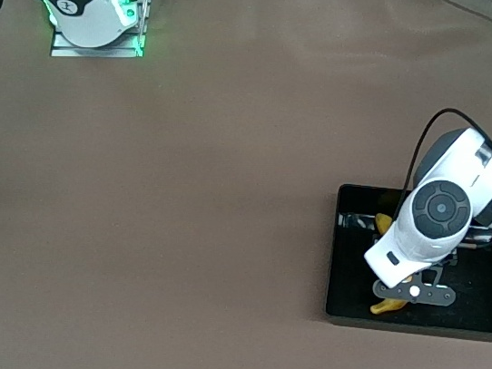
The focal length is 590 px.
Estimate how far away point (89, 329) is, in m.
1.070
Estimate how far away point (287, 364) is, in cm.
104.6
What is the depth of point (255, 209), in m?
1.145
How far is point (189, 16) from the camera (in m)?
1.291
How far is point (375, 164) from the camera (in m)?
1.172
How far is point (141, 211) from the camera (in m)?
1.145
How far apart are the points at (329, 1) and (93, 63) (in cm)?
52.5
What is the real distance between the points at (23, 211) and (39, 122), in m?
0.199
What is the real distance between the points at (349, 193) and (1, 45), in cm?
83.7
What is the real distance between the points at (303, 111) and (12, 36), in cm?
65.5
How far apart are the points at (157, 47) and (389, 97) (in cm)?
50.8
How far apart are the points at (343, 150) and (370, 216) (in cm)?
15.4
